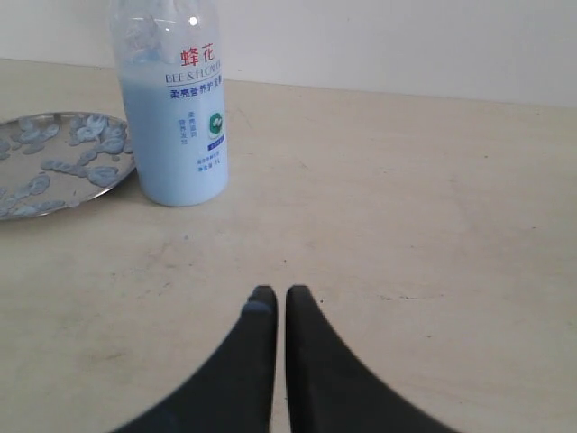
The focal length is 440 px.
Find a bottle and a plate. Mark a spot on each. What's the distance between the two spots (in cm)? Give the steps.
Bottle: at (176, 126), depth ≈ 37.7 cm
Plate: at (68, 166), depth ≈ 47.5 cm
Difference across the image ≈ 14.1 cm
Depth difference = 47.5 − 37.7 = 9.8 cm
Total distance = √(difference across the image² + depth difference²) = √(14.1² + 9.8²) = 17.2 cm
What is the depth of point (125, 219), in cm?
40.2
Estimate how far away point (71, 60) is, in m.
0.714
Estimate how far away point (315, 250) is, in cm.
37.4
